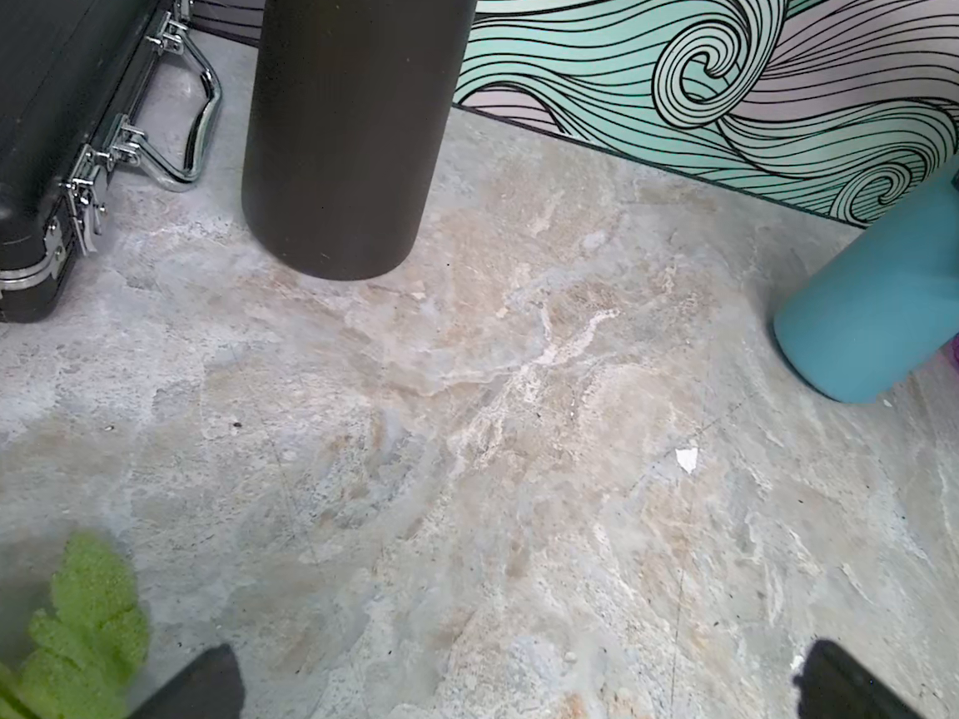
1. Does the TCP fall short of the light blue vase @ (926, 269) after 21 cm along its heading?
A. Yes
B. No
A. Yes
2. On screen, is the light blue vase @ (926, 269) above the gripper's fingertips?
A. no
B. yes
B. yes
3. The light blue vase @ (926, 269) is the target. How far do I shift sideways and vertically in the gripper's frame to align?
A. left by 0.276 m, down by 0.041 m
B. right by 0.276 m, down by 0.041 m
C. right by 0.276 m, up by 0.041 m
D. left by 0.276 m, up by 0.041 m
B. right by 0.276 m, down by 0.041 m
